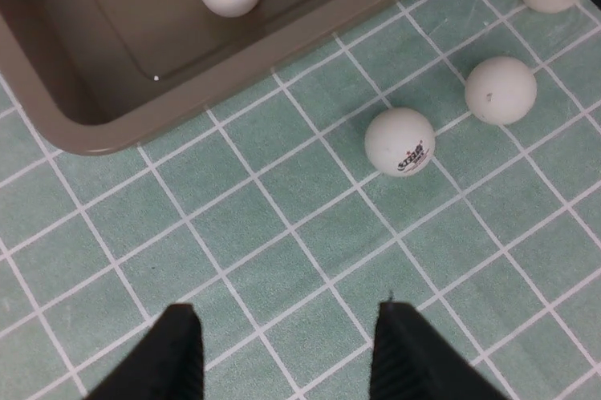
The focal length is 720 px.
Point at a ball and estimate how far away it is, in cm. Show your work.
Pixel: (399, 134)
Edges: (364, 142), (434, 142)
Apparent span = 434 - 364 = 70 px
Real span ≈ 3.9 cm
Depth = focal length * real span / apparent span = 720 * 3.9 / 70 = 40.1 cm
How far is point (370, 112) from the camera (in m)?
0.448
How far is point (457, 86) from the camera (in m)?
0.454
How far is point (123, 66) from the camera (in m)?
0.458
